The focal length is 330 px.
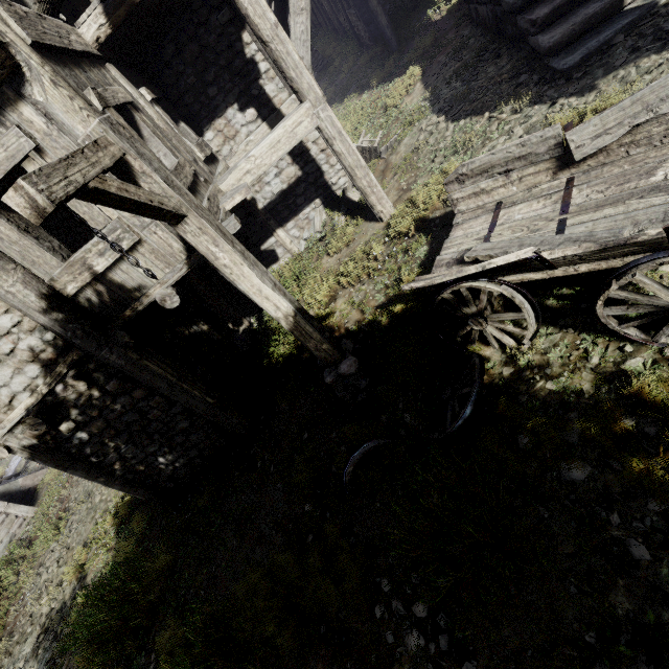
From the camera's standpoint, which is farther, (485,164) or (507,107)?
(507,107)

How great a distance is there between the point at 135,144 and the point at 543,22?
7742 millimetres

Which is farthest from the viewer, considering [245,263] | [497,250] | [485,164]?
[485,164]

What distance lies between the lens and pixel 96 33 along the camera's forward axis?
493 centimetres

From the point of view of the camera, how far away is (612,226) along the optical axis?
3.24m

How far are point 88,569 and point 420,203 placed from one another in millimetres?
11844

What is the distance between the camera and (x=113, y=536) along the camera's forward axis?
8.62 meters

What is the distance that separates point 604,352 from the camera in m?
3.43

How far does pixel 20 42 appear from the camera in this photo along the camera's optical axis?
3.31 meters

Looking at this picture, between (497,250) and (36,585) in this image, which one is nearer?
(497,250)

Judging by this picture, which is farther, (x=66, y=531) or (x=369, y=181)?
(x=66, y=531)

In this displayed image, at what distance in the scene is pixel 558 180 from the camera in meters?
4.03

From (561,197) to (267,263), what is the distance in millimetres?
7637

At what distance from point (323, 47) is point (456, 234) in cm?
2082

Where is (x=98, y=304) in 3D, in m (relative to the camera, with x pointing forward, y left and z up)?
(4.84, 3.41, 0.43)

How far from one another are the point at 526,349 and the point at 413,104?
28.5 feet

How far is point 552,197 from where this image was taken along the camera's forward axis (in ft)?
13.0

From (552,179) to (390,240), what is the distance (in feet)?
10.7

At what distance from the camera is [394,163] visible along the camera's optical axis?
839 centimetres

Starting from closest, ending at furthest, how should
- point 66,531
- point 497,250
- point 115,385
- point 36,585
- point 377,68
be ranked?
point 497,250 < point 115,385 < point 36,585 < point 66,531 < point 377,68

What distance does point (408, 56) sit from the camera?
36.3 ft

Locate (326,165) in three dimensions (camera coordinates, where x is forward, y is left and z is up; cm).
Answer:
(869, 20, 438)

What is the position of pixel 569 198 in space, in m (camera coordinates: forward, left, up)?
(3.76, -2.64, 1.53)
